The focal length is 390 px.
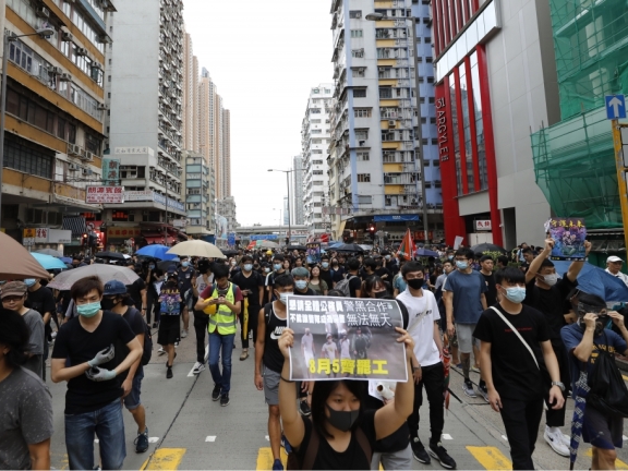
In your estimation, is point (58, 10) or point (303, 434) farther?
point (58, 10)

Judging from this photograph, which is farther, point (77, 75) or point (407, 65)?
point (407, 65)

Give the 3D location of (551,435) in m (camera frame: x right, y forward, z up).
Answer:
(2.53, 4.26, -2.14)

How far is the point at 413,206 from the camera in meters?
43.2

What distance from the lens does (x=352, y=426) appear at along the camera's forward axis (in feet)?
6.53

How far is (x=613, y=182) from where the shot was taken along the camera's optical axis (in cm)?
1422

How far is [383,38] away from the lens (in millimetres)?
46205

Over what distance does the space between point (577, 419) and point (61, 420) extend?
5505 millimetres

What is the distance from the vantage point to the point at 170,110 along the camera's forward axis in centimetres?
4919

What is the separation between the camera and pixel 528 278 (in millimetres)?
4536

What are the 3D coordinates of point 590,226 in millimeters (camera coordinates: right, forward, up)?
(10245, 14835, 343)

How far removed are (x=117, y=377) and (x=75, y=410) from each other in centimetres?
34

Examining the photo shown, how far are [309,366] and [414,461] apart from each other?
104 inches

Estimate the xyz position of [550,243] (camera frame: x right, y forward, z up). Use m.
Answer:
(2.59, 4.38, -0.09)

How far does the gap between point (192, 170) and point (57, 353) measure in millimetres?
61177

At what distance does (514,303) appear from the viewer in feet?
11.4

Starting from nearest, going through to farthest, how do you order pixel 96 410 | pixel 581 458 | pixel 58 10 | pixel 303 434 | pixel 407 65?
pixel 303 434 < pixel 96 410 < pixel 581 458 < pixel 58 10 < pixel 407 65

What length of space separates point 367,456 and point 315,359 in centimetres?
53

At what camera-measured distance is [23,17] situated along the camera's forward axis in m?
17.6

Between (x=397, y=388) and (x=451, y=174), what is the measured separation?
105 feet

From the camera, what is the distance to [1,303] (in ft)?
12.9

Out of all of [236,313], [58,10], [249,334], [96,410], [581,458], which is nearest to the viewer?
[96,410]

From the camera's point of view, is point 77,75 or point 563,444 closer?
point 563,444
